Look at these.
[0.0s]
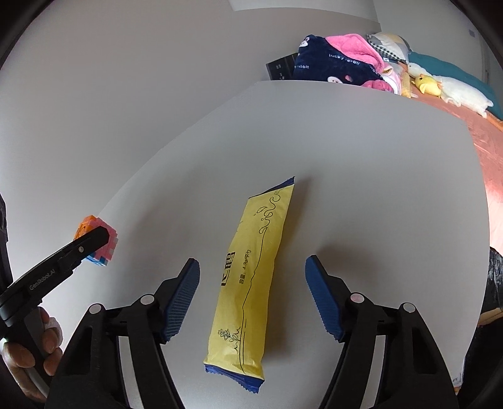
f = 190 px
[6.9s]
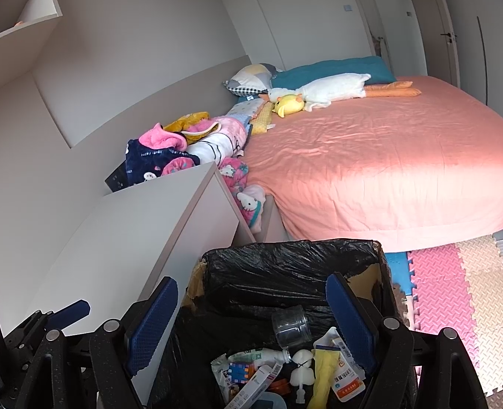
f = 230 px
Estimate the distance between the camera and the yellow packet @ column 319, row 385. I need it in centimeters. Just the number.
29.0
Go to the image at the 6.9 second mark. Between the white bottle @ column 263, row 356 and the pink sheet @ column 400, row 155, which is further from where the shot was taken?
pink sheet
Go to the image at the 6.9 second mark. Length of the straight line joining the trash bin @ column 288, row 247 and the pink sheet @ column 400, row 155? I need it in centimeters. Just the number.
69.5
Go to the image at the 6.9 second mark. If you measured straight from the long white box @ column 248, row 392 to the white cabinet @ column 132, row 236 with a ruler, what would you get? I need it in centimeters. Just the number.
36.6
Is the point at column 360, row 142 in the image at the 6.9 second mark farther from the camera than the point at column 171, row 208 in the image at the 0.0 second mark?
Yes.
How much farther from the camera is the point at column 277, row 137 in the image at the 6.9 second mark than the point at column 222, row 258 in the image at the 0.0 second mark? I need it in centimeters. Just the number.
102.9
